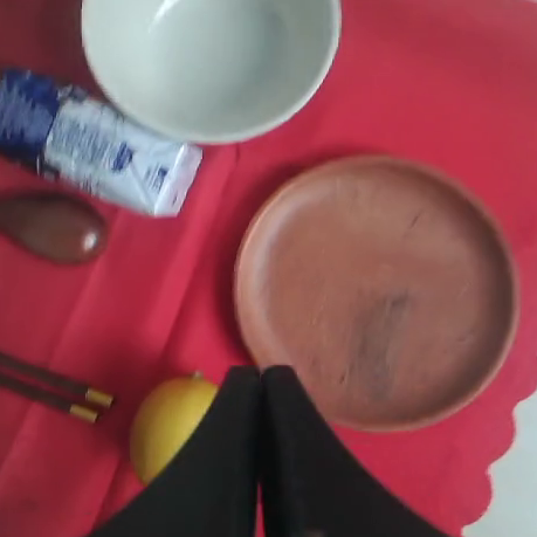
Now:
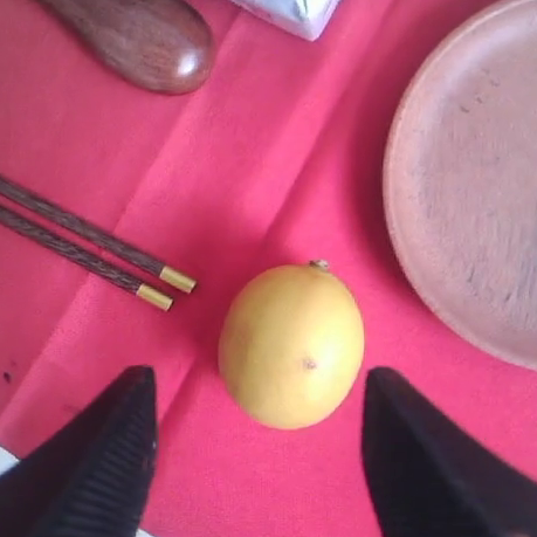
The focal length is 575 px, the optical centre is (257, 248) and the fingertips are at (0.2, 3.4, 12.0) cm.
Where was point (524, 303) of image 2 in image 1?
[355, 382]
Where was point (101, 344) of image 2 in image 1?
[46, 455]
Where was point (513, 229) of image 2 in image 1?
[336, 329]
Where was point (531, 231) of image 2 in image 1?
[350, 328]
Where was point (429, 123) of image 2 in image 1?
[262, 263]
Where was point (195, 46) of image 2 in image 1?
[92, 230]
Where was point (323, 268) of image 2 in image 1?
[197, 378]
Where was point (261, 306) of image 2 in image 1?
[149, 414]
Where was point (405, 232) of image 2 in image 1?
[257, 343]
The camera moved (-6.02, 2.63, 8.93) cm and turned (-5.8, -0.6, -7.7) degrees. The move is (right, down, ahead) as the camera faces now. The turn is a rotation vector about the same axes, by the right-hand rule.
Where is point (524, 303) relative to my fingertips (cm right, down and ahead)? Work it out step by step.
In image 1: (355, 382)
Lens distortion: small
Corrected for the turn = (355, 382) rotated by (5.8, 0.6, 7.7) degrees = (345, 334)
Disparity in x = 345 − 524 = -179 px
Pixels from centre = 345 − 257 = 88 px
Depth = (focal length × move right − pixels from centre × move ahead) ÷ disparity = (575 × (-6.02) − 88 × 8.93) ÷ (-179) = (-3461.5 − 785.84) ÷ (-179) = -4247.34 ÷ (-179) = 23.7 cm
Right of the camera = (x − centre x) × depth ÷ focal length = (524 − 257) × 23.7 ÷ 575 = 11.0 cm
Down from the camera = (y − centre y) × depth ÷ focal length = (303 − 248) × 23.7 ÷ 575 = 2.3 cm
From the fingertips = (right, down, depth) − fingertips = (11.0, 2.3, 23.7) − (0.2, 3.4, 12.0) = (10.8, -1.1, 11.7) cm
Would closing now pinch that exact spot? no
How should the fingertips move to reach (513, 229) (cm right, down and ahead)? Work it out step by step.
In image 1: (336, 329)
Lens distortion: small
Corrected for the turn = (336, 329) rotated by (5.8, 0.6, 7.7) degrees = (334, 281)
Disparity in x = 334 − 513 = -179 px
Pixels from centre = 334 − 257 = 77 px
Depth = (focal length × move right − pixels from centre × move ahead) ÷ disparity = (575 × (-6.02) − 77 × 8.93) ÷ (-179) = (-3461.5 − 687.61) ÷ (-179) = -4149.11 ÷ (-179) = 23.2 cm
Right of the camera = (x − centre x) × depth ÷ focal length = (513 − 257) × 23.2 ÷ 575 = 10.3 cm
Down from the camera = (y − centre y) × depth ÷ focal length = (229 − 248) × 23.2 ÷ 575 = -0.8 cm
From the fingertips = (right, down, depth) − fingertips = (10.3, -0.8, 23.2) − (0.2, 3.4, 12.0) = (10.1, -4.2, 11.2) cm
Would closing now pinch that exact spot? no
